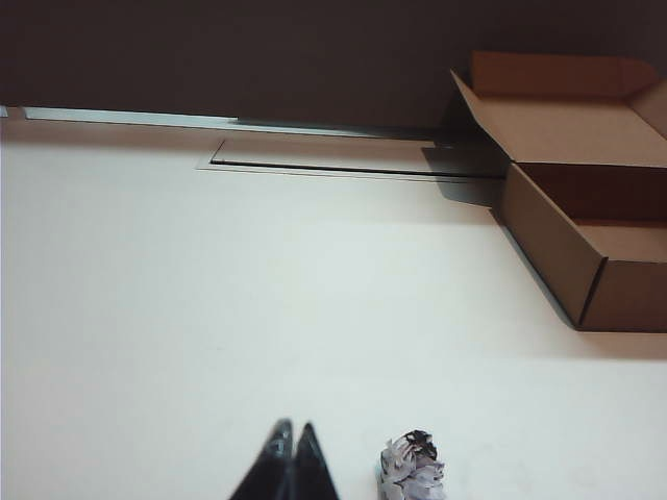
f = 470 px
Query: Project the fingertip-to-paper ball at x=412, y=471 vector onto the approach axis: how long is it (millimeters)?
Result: 86 millimetres.
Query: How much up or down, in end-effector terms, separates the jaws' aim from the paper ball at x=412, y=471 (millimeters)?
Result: 127 millimetres down.
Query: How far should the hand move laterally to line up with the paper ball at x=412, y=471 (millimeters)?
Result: 42 millimetres to the right.
